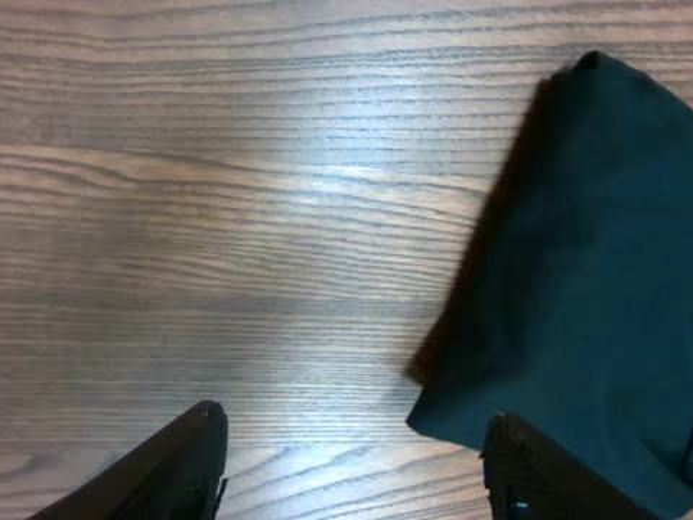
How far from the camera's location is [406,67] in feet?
0.799

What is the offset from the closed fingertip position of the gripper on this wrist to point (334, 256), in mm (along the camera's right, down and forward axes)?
(-8, -36, 162)

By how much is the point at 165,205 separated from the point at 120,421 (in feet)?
0.394

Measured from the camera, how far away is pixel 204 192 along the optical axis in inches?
9.45

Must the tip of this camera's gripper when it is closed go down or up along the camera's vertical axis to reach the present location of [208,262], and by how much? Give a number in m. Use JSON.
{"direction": "up", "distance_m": 0.033}

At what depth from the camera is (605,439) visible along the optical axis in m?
0.298

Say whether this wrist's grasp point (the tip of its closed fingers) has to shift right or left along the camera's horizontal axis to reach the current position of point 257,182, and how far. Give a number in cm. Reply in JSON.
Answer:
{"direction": "left", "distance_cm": 4.7}

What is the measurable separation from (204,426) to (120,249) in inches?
7.22

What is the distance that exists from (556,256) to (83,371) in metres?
0.259

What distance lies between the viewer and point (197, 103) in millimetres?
231

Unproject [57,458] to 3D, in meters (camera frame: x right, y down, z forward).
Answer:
(-0.156, 0.107, 0.255)

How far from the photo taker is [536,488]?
6.9 cm

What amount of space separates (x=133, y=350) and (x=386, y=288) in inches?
5.49

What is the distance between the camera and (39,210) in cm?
23.0

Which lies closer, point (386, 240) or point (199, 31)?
point (199, 31)

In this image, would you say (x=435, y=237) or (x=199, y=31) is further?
(x=435, y=237)

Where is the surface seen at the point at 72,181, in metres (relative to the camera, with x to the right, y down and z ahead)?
(-0.132, -0.038, 0.229)

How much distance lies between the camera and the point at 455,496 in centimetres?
30.1

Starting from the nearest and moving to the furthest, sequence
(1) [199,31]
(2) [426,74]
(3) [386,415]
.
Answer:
1. (1) [199,31]
2. (2) [426,74]
3. (3) [386,415]

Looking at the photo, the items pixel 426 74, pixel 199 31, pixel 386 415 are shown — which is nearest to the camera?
pixel 199 31

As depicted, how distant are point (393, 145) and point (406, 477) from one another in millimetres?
202

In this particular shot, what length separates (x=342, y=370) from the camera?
0.271m

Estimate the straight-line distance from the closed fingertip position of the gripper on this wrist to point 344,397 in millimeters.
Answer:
185

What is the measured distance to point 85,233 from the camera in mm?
235

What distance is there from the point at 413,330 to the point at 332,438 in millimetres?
81

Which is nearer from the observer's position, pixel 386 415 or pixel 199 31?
pixel 199 31

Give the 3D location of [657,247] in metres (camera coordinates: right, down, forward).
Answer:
(0.183, -0.007, 0.269)
